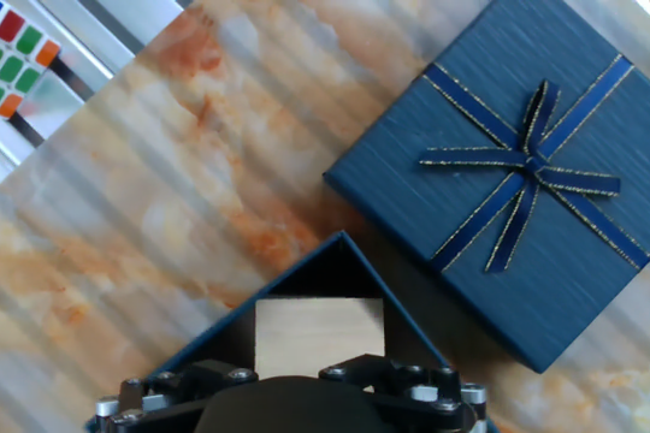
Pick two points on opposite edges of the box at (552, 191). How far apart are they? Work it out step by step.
Physical size ≈ 14.8 cm
Edges: (425, 72), (638, 271)
Size in pixels = sqrt((638 - 425)^2 + (271 - 72)^2) = 291 px
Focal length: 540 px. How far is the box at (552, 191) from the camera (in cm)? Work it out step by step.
Distance = focal length * physical size / size in pixels = 540 * 14.8 / 291 = 27.5 cm
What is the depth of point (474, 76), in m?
0.278
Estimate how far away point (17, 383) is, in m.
0.314
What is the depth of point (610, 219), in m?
0.276
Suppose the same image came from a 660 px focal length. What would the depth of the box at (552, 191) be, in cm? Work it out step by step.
Distance = focal length * physical size / size in pixels = 660 * 14.8 / 291 = 33.6 cm
